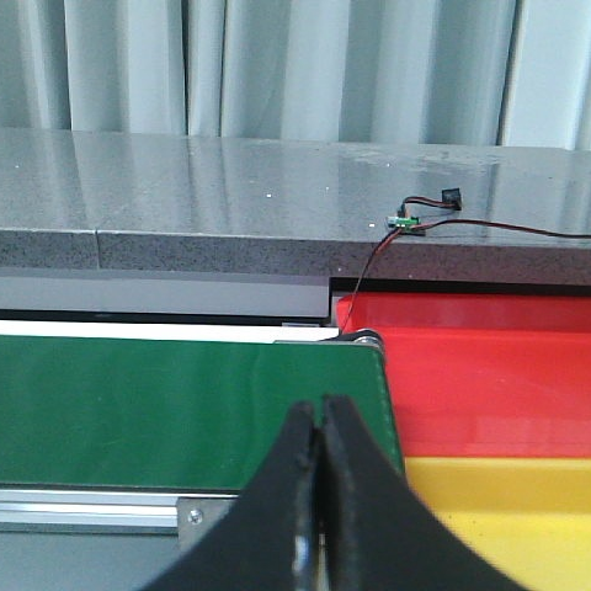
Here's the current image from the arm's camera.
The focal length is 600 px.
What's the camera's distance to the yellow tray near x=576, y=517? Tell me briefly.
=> 0.369m.
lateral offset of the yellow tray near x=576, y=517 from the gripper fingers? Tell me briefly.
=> 0.153m right.
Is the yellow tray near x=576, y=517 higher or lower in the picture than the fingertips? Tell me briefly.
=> In the picture, the yellow tray near x=576, y=517 appears lower than the fingertips.
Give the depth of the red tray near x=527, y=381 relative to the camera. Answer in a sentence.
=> The red tray near x=527, y=381 sits about 0.520m away.
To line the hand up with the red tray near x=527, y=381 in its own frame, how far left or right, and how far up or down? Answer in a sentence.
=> The gripper should go 0.175m right and 0.191m down.
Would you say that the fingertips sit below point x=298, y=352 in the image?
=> Yes.
